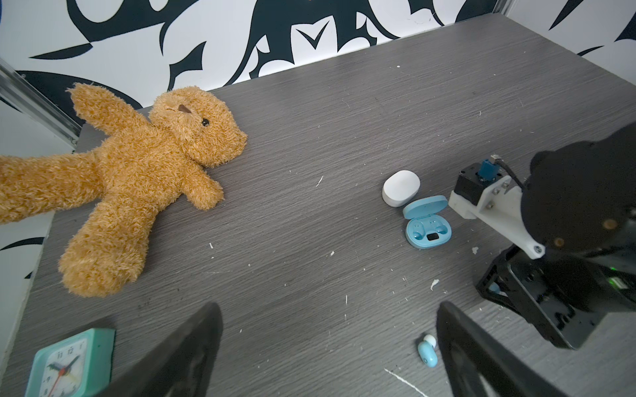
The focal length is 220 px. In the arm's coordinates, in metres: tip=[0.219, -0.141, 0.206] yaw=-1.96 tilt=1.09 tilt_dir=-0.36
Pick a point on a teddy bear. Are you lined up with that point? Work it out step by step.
Teddy bear: pixel (144, 166)
Going straight down, the gripper lands at: (334, 343)
Gap right in the image: about -0.259 m
Gap up in the image: about 0.197 m
Image right, in the arm's axes = (cos(yaw), sin(yaw)) = (cos(-1.96), sin(-1.96)) = (-0.379, -0.925)
Image up, in the arm's axes = (-sin(yaw), cos(yaw)) = (0.925, -0.379)
Move = gap right * image right + gap up * image up = -0.259 * (-0.379, -0.925) + 0.197 * (0.925, -0.379) = (0.280, 0.165) m
Goal = tip + move = (0.219, -0.141) + (0.280, 0.165) = (0.499, 0.024) m
Length of the move = sqrt(0.280^2 + 0.165^2) = 0.325 m
Lined up (within 0.02 m)? 0.325 >= 0.02, so no
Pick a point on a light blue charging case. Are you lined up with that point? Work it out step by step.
Light blue charging case: pixel (429, 233)
Going straight down, the gripper lands at: (334, 343)
Gap right in the image: about 0.133 m
Gap up in the image: about 0.114 m
Image right, in the arm's axes = (cos(yaw), sin(yaw)) = (cos(-1.96), sin(-1.96)) = (-0.379, -0.925)
Image up, in the arm's axes = (-sin(yaw), cos(yaw)) = (0.925, -0.379)
Move = gap right * image right + gap up * image up = 0.133 * (-0.379, -0.925) + 0.114 * (0.925, -0.379) = (0.055, -0.166) m
Goal = tip + move = (0.219, -0.141) + (0.055, -0.166) = (0.274, -0.307) m
Length of the move = sqrt(0.055^2 + (-0.166)^2) = 0.175 m
Lined up (within 0.02 m)? 0.175 >= 0.02, so no
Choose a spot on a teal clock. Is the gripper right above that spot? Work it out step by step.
Teal clock: pixel (71, 364)
Going straight down, the gripper lands at: (334, 343)
Gap right in the image: about -0.281 m
Gap up in the image: about -0.014 m
Image right, in the arm's axes = (cos(yaw), sin(yaw)) = (cos(-1.96), sin(-1.96)) = (-0.379, -0.925)
Image up, in the arm's axes = (-sin(yaw), cos(yaw)) = (0.925, -0.379)
Move = gap right * image right + gap up * image up = -0.281 * (-0.379, -0.925) + (-0.014) * (0.925, -0.379) = (0.094, 0.265) m
Goal = tip + move = (0.219, -0.141) + (0.094, 0.265) = (0.313, 0.124) m
Length of the move = sqrt(0.094^2 + 0.265^2) = 0.281 m
Lined up (within 0.02 m)? 0.281 >= 0.02, so no
